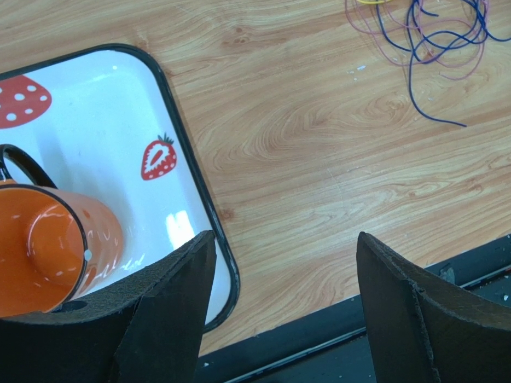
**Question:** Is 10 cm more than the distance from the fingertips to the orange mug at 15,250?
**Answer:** nope

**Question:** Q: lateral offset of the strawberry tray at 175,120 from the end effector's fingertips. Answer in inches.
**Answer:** left 4.0 in

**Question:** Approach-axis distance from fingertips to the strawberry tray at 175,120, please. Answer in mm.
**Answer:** around 172 mm

